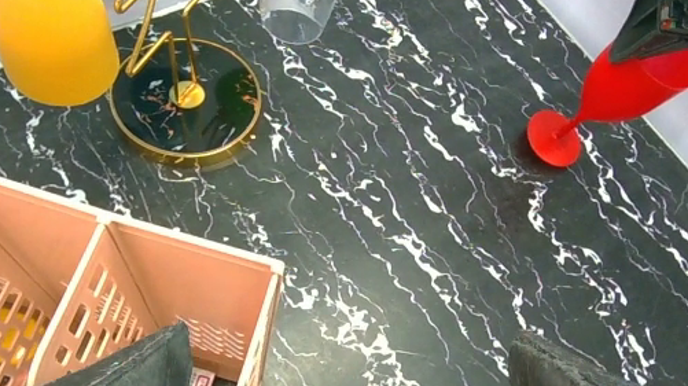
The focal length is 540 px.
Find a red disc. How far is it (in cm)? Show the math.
Location: (558, 153)
Opposite edges: (540, 111), (567, 166)
Size in the image = √((567 − 540)² + (166 − 111)²) = 61 px
Actual size ≈ 7.5 cm
Depth = focal length × actual size / size in the image = 540 × 7.5 / 61 = 66.4 cm
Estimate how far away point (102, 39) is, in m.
0.379
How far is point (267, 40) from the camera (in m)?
0.640
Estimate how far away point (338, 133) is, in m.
0.610
